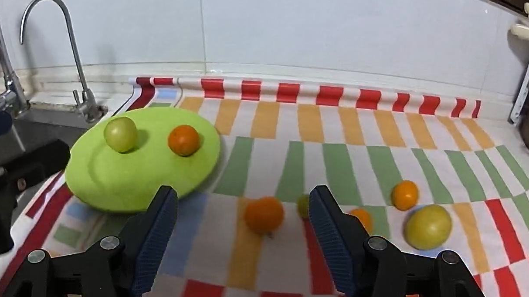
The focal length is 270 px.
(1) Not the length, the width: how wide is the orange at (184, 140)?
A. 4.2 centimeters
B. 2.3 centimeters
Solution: A
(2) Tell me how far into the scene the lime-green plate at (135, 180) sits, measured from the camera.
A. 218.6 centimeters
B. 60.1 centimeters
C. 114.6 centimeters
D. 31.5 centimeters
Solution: D
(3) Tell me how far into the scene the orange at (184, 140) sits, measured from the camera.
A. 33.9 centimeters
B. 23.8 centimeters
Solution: A
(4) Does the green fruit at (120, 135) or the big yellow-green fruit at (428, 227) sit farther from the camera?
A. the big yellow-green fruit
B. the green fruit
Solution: B
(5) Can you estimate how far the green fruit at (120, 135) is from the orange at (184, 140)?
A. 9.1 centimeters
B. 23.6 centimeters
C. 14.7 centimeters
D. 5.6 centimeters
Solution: A
